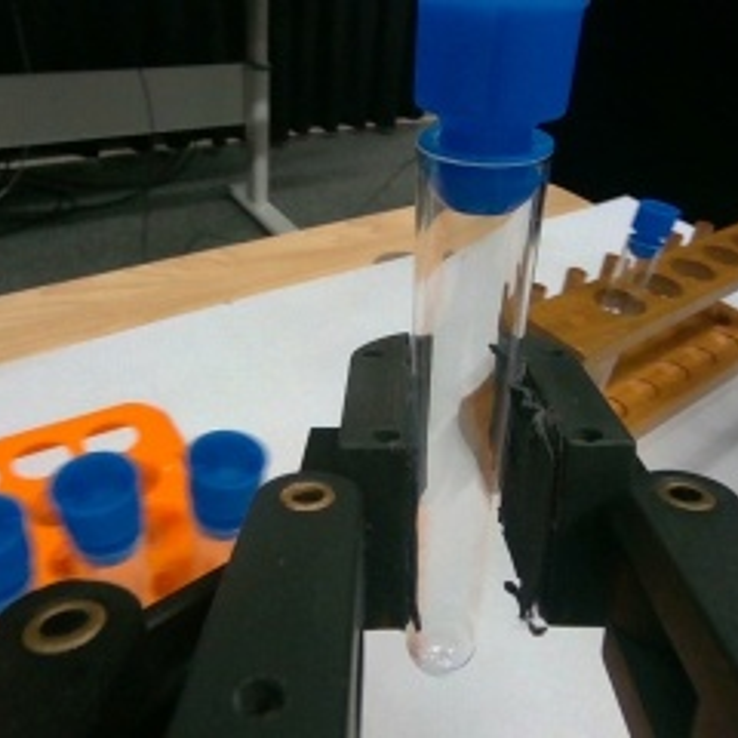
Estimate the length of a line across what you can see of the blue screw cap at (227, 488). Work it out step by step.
Physical size ≈ 2.2 cm
Edges: (227, 432), (227, 536)
Size in the image = 536 − 432 = 104 px
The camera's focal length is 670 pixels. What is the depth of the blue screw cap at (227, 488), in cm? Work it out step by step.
Depth = focal length × physical size ÷ size in the image = 670 × 2.2 ÷ 104 = 14.2 cm
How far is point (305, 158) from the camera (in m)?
2.276
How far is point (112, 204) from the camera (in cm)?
184.6
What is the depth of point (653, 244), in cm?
26.2
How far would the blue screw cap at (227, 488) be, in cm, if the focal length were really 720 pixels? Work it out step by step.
Depth = focal length × physical size ÷ size in the image = 720 × 2.2 ÷ 104 = 15.2 cm
